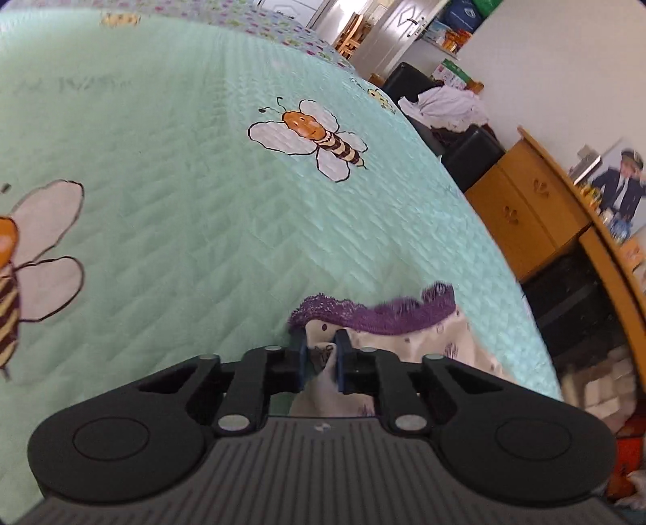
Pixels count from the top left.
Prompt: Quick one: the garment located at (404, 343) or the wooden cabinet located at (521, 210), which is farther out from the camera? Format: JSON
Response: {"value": "wooden cabinet"}

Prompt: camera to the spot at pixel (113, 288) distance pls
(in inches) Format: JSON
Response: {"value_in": 4}

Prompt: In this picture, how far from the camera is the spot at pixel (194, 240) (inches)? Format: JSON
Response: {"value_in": 6}

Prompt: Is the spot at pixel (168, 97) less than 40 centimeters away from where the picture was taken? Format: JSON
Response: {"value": true}

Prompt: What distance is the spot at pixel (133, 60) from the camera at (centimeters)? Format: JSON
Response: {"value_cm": 25}

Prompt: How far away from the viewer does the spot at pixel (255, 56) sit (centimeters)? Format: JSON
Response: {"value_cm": 44}

